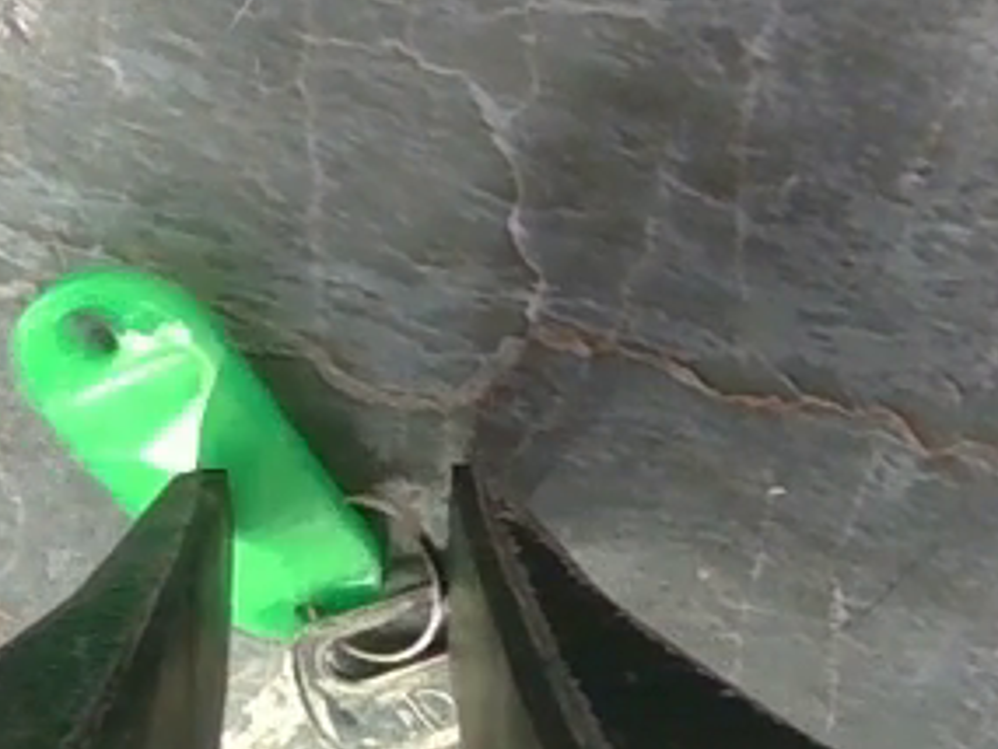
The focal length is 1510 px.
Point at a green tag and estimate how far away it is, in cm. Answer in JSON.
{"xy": [141, 390], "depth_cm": 14.8}
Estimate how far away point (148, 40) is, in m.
0.139
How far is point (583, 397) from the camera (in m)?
0.144
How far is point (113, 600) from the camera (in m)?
0.110
